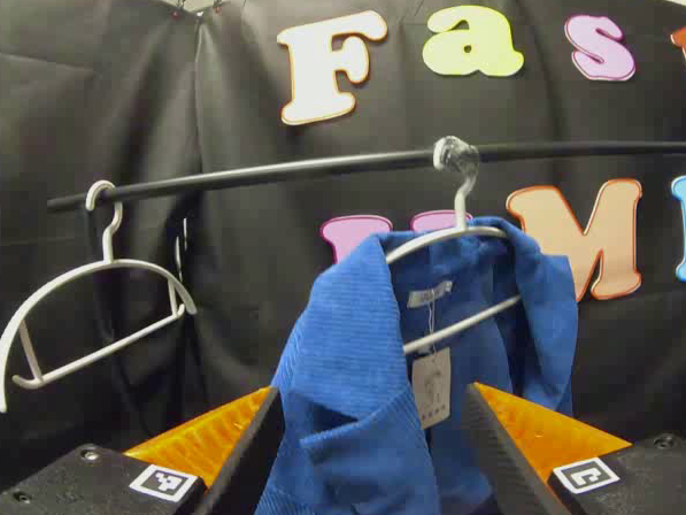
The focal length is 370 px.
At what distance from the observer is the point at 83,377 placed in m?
0.504

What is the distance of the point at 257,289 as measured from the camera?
0.781 meters

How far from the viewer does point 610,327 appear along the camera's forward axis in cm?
62.8

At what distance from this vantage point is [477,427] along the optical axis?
125 mm

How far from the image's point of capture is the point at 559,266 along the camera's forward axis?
33.5cm

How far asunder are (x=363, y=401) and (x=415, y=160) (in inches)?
8.22

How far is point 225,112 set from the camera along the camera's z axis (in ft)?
2.515

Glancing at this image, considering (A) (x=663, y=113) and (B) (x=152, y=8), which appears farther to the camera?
(B) (x=152, y=8)

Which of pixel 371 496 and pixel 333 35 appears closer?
pixel 371 496

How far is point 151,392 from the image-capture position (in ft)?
2.063

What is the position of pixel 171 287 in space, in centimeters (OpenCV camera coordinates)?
(-22.0, 4.8, 43.4)

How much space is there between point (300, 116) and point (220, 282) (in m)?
0.448

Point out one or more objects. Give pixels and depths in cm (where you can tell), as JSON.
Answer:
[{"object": "black rail", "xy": [323, 169], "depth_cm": 29.0}, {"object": "empty white hanger", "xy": [92, 310]}, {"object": "blue shirt", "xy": [369, 448], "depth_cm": 18.5}]

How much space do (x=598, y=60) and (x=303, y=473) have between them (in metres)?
0.960

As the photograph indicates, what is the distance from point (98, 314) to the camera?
29.3cm

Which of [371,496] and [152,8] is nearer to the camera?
[371,496]

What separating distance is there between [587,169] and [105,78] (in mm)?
1041

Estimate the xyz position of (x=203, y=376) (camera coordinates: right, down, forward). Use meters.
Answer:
(-0.344, 0.338, 0.821)
